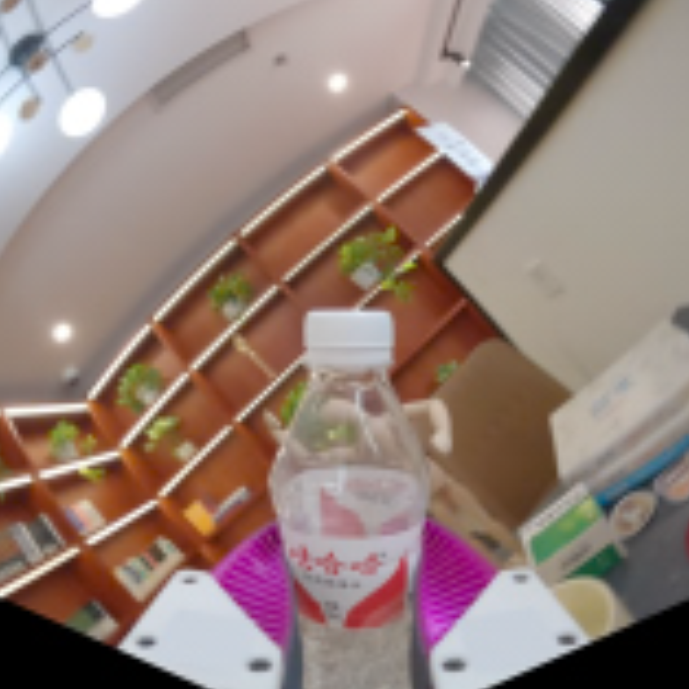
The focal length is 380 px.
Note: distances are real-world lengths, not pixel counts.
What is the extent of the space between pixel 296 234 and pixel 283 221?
14.3cm

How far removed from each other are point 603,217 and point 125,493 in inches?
117.70

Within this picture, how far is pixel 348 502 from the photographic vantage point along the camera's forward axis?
3.90 inches

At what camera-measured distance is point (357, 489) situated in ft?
0.329

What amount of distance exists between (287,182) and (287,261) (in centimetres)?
60.2

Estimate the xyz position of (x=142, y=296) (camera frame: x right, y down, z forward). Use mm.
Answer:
(-1353, -338, 2317)

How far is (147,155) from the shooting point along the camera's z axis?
144.5 centimetres

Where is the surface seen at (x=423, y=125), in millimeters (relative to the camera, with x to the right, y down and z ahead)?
(570, -1614, 2442)

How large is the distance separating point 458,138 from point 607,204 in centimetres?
48.6

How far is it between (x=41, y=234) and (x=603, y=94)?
1941 millimetres

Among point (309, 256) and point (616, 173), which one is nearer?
point (616, 173)

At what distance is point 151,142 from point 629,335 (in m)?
1.892

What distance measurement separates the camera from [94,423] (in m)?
2.391

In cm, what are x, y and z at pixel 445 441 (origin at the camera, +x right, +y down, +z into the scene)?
(7.8, 7.4, 28.2)

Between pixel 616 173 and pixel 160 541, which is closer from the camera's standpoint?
pixel 616 173

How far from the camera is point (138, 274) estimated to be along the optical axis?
2.112 metres

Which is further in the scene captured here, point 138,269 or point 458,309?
point 458,309

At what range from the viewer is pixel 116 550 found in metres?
1.792

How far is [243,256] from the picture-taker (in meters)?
2.549

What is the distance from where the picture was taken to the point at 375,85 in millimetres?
2212

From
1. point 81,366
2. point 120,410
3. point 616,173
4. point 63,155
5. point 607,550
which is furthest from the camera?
point 120,410

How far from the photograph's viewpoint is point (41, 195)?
1037 mm

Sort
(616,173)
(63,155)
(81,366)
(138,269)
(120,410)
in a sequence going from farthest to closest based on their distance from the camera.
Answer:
(120,410)
(81,366)
(138,269)
(63,155)
(616,173)
